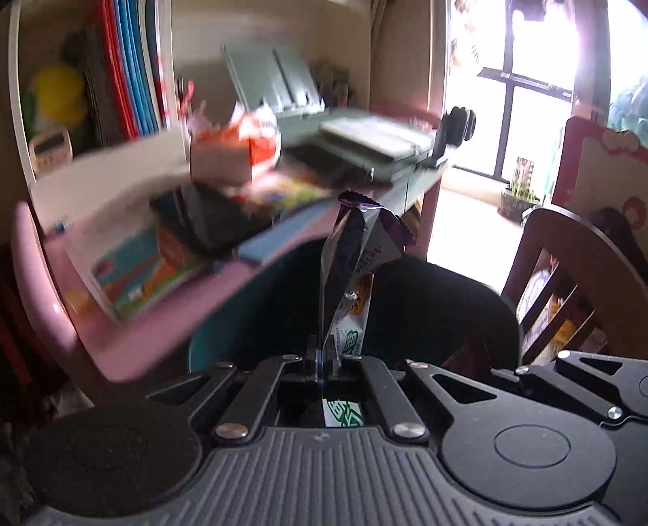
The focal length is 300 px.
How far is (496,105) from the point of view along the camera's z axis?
2.064 metres

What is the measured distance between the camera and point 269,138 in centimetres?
40.6

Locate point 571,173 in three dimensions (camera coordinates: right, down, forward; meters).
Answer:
(0.833, -0.315, 0.710)

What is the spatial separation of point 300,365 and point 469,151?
2.946 meters

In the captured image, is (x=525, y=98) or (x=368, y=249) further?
(x=525, y=98)

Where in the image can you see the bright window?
(522,93)

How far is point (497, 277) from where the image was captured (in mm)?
1618

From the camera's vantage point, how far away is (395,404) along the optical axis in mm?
69

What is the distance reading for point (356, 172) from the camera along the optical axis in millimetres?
421

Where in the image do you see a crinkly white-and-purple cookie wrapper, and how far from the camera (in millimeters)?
[352, 259], 138 millimeters

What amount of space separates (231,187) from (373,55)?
3.312 ft

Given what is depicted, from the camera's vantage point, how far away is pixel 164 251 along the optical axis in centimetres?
25.7

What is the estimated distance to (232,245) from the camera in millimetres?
261

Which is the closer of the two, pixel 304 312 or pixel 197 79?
pixel 304 312

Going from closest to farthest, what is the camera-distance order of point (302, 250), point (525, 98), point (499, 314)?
point (499, 314)
point (302, 250)
point (525, 98)

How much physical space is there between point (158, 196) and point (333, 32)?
3.445 ft

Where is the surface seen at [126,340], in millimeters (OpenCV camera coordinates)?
(-147, 55, 192)

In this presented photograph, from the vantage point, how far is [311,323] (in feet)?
1.166

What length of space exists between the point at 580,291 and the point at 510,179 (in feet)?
8.540
